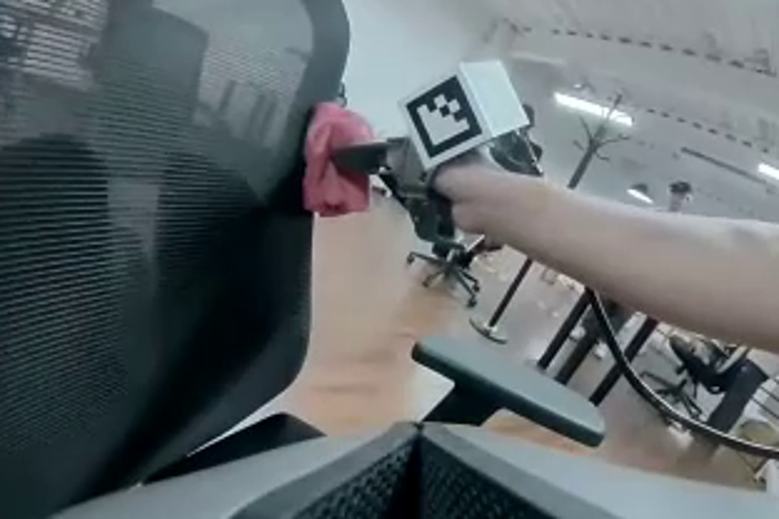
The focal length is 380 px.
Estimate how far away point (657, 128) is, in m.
4.061
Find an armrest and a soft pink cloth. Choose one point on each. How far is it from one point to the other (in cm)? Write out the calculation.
Armrest: pixel (483, 370), depth ~ 40.3 cm
Soft pink cloth: pixel (333, 193), depth ~ 38.7 cm
Gap in the image plane ~ 25.1 cm
Depth gap = 40.3 - 38.7 = 1.6 cm
Distance = sqrt(gap in the image plane**2 + depth gap**2) = sqrt(25.1**2 + 1.6**2) = 25.2 cm
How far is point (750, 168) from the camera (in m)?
3.401
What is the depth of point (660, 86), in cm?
303.3
